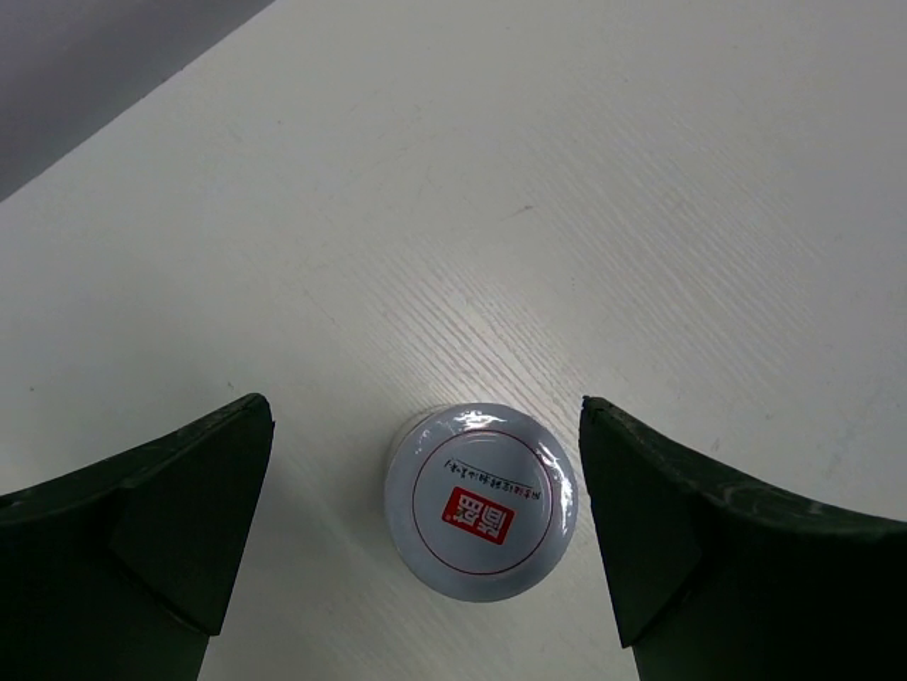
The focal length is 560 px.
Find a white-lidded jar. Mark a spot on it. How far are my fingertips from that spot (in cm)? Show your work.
Where the fingertips would meet: pixel (422, 408), depth ≈ 14.9 cm
White-lidded jar: pixel (482, 500), depth ≈ 17.1 cm
Forward = object depth - fingertip depth = 17.1 - 14.9 = 2.2 cm
Right of the fingertips ≈ 1.8 cm
Down from the fingertips ≈ 3.1 cm
Straight-line distance = √(forward² + right² + down²) = √(2.2² + 1.8² + 3.1²) = 4.2 cm
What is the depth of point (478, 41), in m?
0.29
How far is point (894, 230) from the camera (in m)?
0.30
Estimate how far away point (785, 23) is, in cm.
31.5
